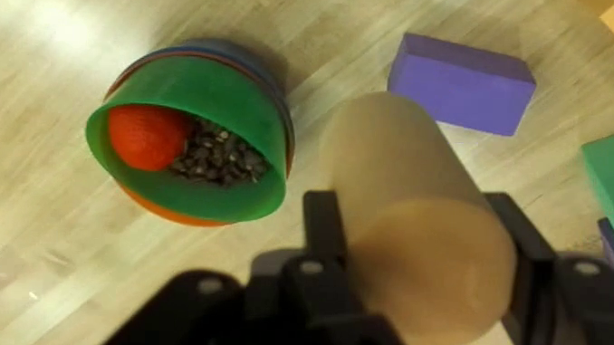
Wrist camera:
The real-world length of the purple block at column 463, row 88 comes to approximately 8.1 centimeters.
The real-world width of the purple block at column 463, row 88 is close to 4.8 centimeters.
In this image, the depth of the stacked bowls at column 199, row 81 is roughly 34.4 centimeters.
